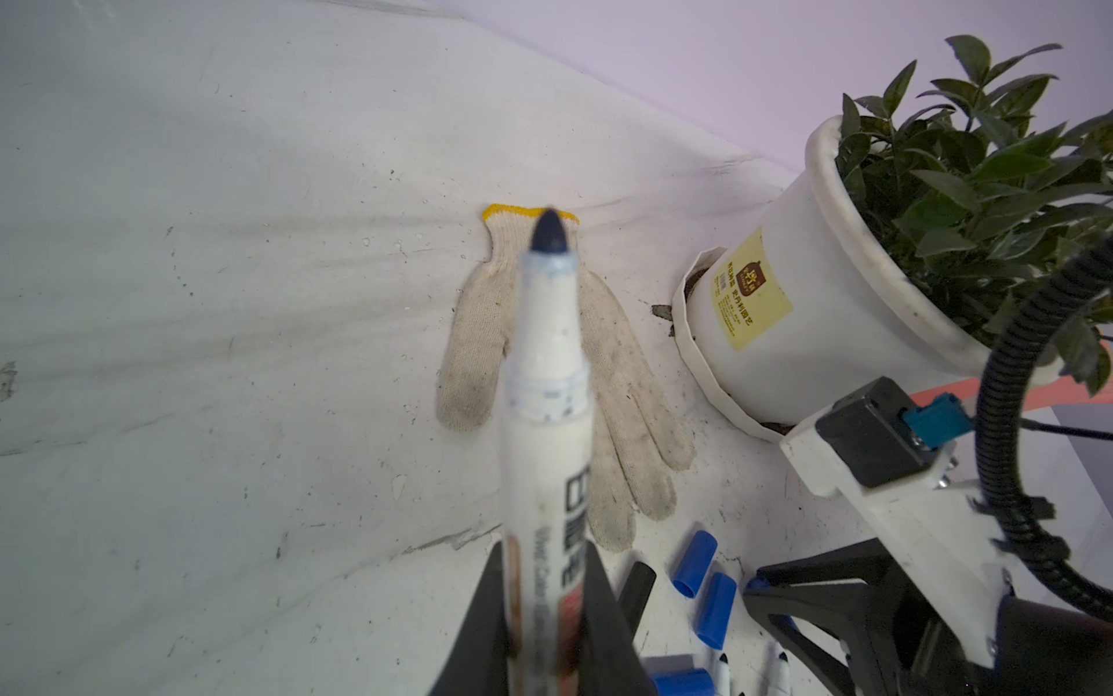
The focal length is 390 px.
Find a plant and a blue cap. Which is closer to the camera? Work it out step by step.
Plant: at (952, 192), depth ~ 15.1 cm
Blue cap: at (690, 573), depth ~ 22.0 cm
Depths: 15.1 < 22.0
Closer to the camera: plant
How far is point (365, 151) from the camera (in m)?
0.278
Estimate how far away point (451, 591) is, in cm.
18.7
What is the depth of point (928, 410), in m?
0.150
